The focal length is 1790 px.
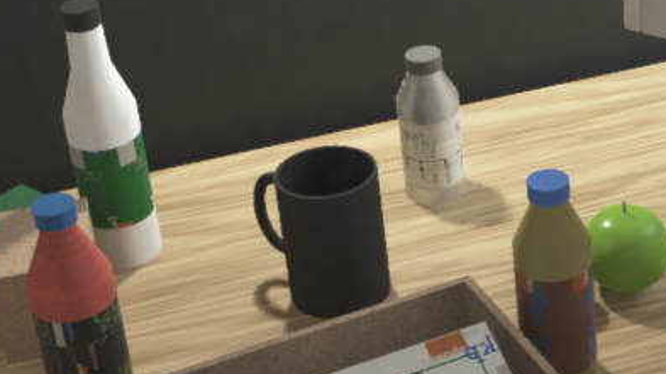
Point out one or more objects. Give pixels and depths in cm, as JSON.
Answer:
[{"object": "bottle", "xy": [80, 330], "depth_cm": 125.2}]

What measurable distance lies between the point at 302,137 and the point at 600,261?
414mm

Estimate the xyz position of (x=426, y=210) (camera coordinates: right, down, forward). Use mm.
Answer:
(80, 20, 1538)

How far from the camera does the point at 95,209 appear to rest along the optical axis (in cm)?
148.5

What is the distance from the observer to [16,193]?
1.561 metres

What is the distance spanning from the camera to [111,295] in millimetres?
1261

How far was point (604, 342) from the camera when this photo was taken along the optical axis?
134.9 cm

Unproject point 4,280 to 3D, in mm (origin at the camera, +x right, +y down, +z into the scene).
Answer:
(-249, 70, 1375)

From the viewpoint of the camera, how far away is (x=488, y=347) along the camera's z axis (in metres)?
1.218

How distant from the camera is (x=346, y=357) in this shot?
1.296m

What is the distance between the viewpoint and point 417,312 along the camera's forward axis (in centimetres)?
130.2

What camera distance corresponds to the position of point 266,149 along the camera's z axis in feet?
5.447
